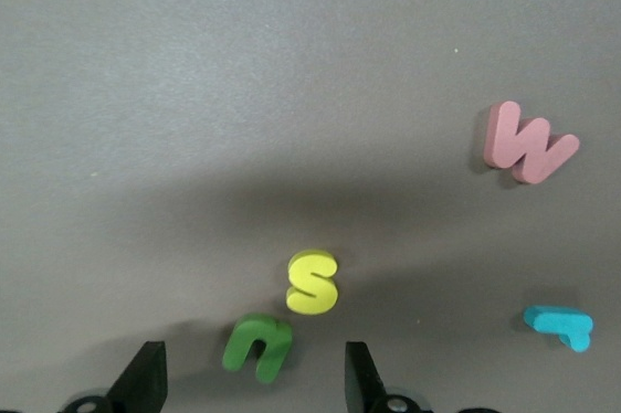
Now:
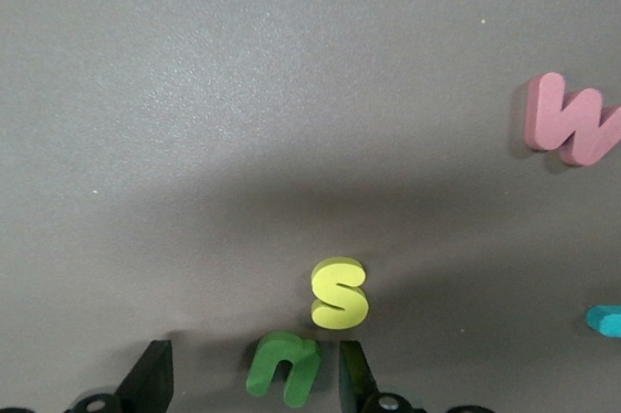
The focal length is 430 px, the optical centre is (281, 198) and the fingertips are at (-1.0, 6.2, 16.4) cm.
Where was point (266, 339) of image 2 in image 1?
[243, 320]
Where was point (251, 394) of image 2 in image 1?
[226, 369]
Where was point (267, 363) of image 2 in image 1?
[243, 342]
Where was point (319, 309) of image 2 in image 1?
[294, 295]
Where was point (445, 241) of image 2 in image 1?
[409, 241]
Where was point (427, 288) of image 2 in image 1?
[390, 282]
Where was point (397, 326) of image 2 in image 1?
[361, 314]
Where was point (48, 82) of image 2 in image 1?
[56, 69]
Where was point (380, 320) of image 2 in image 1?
[347, 308]
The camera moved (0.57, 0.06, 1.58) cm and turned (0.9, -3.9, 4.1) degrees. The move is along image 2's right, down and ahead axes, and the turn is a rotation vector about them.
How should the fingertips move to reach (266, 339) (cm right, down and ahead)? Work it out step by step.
Same point in image 1: (243, 320)
Lens distortion: small
With the camera's turn undone = (243, 320) rotated by (-0.9, 3.9, -4.1) degrees = (281, 328)
Shift in x = 281 - 266 = 15 px
Pixels from centre = 281 - 281 = 0 px
Depth = (focal length · move right - pixels from centre · move ahead) / shift = (430 · 0.57 - 0 · 1.58) / 15 = (245.1 - 0) / 15 = 245.1 / 15 = 16.3 cm
Right of the camera = (x - centre x) · depth / focal length = (266 - 281) · 16.3 / 430 = -0.6 cm
Down from the camera = (y - centre y) · depth / focal length = (339 - 198) · 16.3 / 430 = 5.3 cm
Offset = (right, down, depth) - fingertips = (-0.6, 5.3, 16.3) - (-1.0, 6.2, 16.4) = (0.4, -0.9, -0.1) cm
Between the fingers? yes
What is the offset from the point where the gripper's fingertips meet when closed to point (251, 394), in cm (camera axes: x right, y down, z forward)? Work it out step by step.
Same point in image 1: (226, 369)
Lens distortion: small
With the camera's turn undone = (226, 369) rotated by (-0.9, 3.9, -4.1) degrees = (268, 378)
Shift in x = 268 - 251 = 17 px
Pixels from centre = 268 - 281 = -13 px
Depth = (focal length · move right - pixels from centre · move ahead) / shift = (430 · 0.57 - (-13) · 1.58) / 17 = (245.1 - (-20.54)) / 17 = 265.64 / 17 = 15.6 cm
Right of the camera = (x - centre x) · depth / focal length = (251 - 281) · 15.6 / 430 = -1.1 cm
Down from the camera = (y - centre y) · depth / focal length = (394 - 198) · 15.6 / 430 = 7.1 cm
Offset = (right, down, depth) - fingertips = (-1.1, 7.1, 15.6) - (-1.0, 6.2, 16.4) = (-0.1, 0.9, -0.8) cm
Between the fingers? yes
